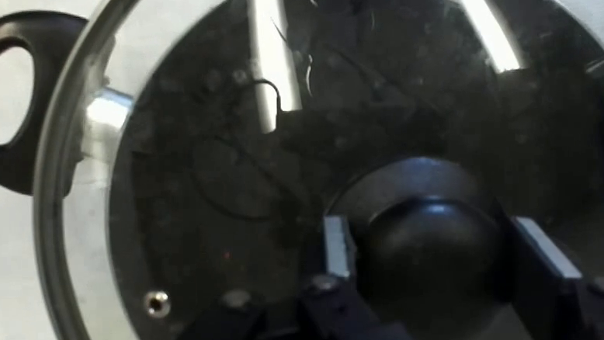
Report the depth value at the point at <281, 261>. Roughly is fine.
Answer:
20 cm.
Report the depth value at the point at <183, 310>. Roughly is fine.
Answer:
21 cm.
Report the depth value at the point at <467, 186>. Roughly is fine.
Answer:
16 cm.
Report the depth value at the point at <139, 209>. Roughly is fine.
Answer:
20 cm.
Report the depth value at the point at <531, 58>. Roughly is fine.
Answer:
19 cm.
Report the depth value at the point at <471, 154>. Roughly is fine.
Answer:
20 cm.
